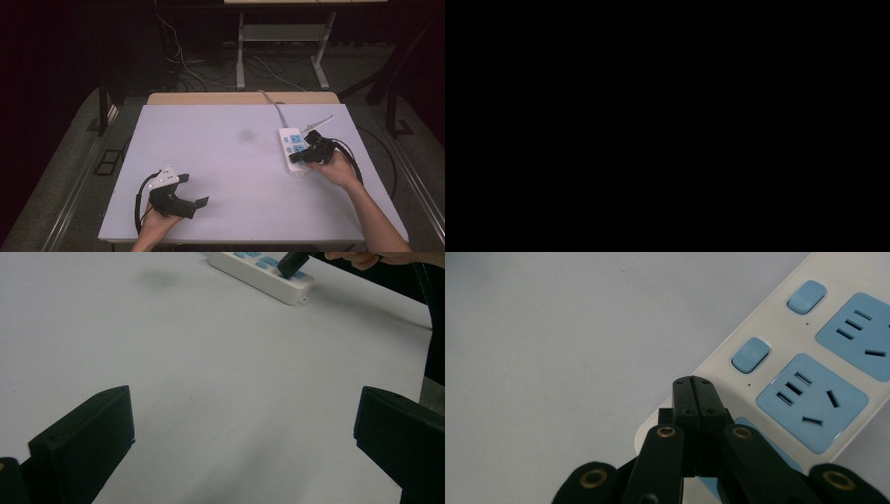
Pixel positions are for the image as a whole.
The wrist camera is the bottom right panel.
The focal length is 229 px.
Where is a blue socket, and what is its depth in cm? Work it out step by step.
Position in the image: (812, 396)
Edges: (787, 430), (834, 374)
Size in pixels = sqrt((834 - 787)**2 + (430 - 374)**2) = 73 px
Actual size ~ 3.3 cm
Depth = focal length * actual size / size in pixels = 229 * 3.3 / 73 = 10.4 cm
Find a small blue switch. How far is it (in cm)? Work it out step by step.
Position in the image: (751, 355)
Edges: (736, 368), (763, 342)
Size in pixels = sqrt((763 - 736)**2 + (368 - 342)**2) = 37 px
Actual size ~ 1.9 cm
Depth = focal length * actual size / size in pixels = 229 * 1.9 / 37 = 11.8 cm
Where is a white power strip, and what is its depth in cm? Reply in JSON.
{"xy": [781, 357], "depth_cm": 10.8}
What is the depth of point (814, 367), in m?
0.104
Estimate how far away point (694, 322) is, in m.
0.152
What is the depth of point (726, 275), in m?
0.156
